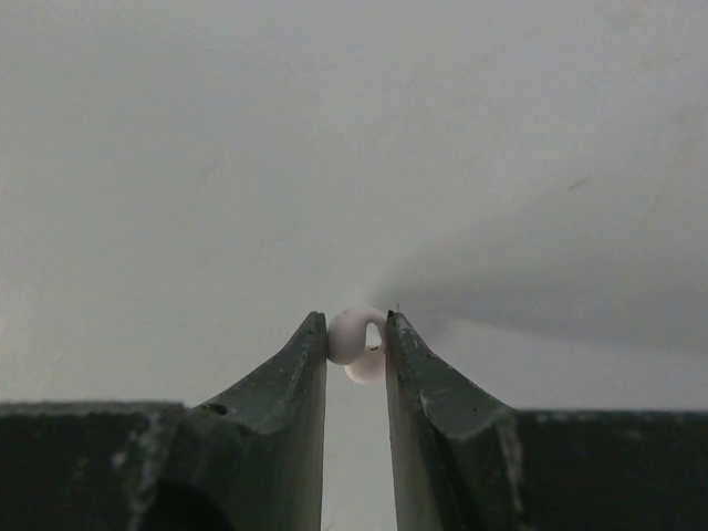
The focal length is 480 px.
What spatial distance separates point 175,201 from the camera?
15.7 centimetres

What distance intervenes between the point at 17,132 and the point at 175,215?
0.057m

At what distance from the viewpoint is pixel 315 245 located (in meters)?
0.157

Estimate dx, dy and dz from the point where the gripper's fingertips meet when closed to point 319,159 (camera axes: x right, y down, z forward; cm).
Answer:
(-1.2, -5.1, 0.0)

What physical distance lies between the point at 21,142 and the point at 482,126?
14.9cm

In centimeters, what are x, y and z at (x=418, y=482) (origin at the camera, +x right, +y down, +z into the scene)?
(1.1, 3.8, 8.2)

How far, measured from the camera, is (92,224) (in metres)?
0.162

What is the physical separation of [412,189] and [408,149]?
12mm

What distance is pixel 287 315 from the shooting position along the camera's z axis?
6.52 inches

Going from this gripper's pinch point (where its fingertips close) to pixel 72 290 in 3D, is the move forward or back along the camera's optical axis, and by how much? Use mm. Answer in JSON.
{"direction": "forward", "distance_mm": 21}

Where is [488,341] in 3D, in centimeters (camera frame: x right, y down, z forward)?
(4.6, 2.6, 16.2)

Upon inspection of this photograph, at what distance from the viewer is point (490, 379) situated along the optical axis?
166mm

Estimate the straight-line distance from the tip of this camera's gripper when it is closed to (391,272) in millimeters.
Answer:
21

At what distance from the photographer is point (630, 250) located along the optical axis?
0.149 meters

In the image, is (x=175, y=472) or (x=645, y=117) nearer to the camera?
(x=175, y=472)

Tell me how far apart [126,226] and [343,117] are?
0.269 ft

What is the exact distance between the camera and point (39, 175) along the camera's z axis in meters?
0.159

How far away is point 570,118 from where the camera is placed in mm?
140

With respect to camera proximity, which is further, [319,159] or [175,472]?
[319,159]

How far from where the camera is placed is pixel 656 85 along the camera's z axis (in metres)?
0.135

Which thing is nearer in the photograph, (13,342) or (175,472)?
(175,472)

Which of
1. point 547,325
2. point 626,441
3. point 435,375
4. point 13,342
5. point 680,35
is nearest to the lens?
point 626,441

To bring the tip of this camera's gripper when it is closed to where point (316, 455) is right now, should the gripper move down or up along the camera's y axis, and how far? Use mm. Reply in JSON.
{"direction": "down", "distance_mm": 32}

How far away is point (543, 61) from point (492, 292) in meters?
0.071

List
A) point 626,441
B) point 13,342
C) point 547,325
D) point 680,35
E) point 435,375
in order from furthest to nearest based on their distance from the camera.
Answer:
1. point 13,342
2. point 547,325
3. point 680,35
4. point 435,375
5. point 626,441

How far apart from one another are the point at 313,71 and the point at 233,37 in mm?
26

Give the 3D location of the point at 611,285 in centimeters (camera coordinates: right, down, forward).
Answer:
(8.3, 0.7, 15.2)
